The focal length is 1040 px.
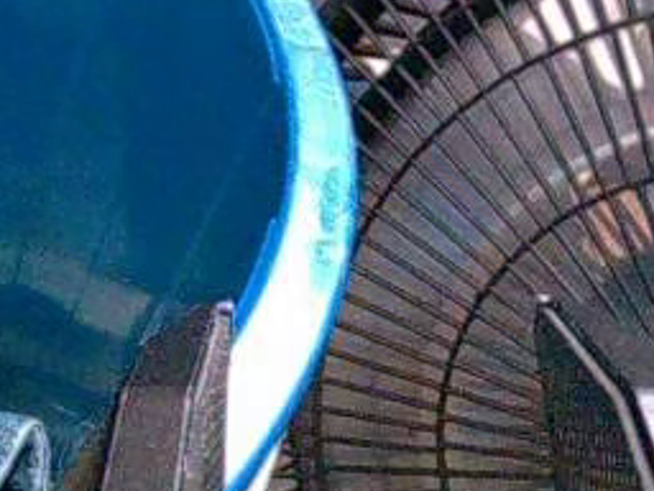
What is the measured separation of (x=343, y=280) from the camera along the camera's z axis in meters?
0.17

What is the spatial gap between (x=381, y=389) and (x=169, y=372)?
209 millimetres

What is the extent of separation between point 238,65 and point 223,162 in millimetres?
24

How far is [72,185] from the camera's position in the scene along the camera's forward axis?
295 mm

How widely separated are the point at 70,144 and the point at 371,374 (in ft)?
0.35

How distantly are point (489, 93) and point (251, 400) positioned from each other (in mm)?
169

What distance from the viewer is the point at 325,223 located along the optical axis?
0.18 meters

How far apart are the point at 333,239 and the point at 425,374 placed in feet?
0.43

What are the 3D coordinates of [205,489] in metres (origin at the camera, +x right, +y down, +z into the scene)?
(-0.010, 0.020, 0.086)

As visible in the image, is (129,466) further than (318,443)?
No

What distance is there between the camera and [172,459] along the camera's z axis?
82 millimetres

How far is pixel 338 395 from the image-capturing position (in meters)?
0.30

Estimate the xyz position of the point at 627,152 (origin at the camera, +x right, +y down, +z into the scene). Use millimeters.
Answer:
(80, -25, 281)

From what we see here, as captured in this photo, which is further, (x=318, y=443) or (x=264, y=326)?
(x=318, y=443)

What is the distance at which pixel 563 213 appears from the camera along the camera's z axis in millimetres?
288

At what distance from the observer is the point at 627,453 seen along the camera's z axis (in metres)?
0.08

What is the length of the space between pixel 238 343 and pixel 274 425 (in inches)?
0.60

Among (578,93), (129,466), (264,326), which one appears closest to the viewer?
(129,466)

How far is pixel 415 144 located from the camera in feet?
0.96

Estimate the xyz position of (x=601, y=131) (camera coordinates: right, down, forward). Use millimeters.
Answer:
(73, -31, 282)

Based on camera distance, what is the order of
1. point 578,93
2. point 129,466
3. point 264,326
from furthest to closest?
1. point 578,93
2. point 264,326
3. point 129,466

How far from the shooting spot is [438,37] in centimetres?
28.8

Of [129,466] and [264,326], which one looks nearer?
[129,466]
